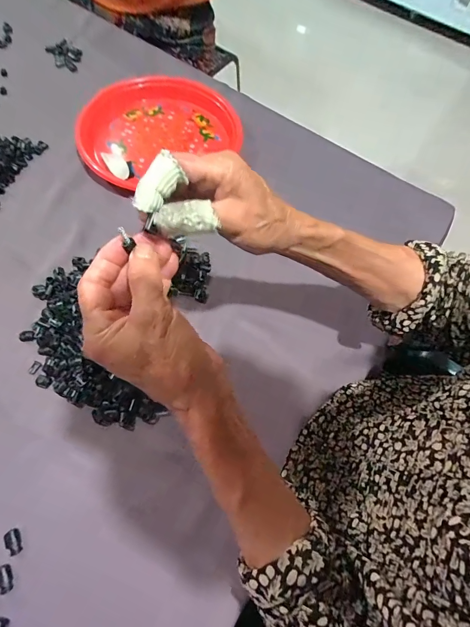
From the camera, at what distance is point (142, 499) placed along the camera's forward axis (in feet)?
1.118

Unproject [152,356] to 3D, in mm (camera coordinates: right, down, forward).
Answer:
(-47, 25, 198)

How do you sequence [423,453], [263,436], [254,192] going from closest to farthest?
[254,192], [423,453], [263,436]

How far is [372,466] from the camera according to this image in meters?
0.299

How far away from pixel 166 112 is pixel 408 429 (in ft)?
1.879

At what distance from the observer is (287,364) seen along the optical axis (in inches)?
16.54

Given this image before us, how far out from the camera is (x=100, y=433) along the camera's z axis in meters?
0.363

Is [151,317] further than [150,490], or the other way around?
[150,490]

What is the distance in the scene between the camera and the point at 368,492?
290 mm

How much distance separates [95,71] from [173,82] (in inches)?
6.65

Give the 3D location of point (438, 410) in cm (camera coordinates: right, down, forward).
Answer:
(17.0, 8.2, 28.7)

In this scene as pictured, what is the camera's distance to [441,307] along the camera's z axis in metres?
0.323

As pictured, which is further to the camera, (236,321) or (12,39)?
(12,39)

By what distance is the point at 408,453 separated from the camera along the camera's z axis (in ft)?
0.949

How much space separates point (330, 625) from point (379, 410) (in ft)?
0.708

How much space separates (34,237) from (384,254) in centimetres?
43.6

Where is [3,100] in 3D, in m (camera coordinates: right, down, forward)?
(-0.372, -0.341, 0.549)

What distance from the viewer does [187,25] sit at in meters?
0.726

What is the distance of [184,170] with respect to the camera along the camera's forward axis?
0.743 ft

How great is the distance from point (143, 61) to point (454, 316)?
2.142ft

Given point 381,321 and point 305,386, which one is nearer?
point 381,321

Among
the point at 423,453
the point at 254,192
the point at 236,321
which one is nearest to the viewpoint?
the point at 254,192

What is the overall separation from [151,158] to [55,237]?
18.6 cm
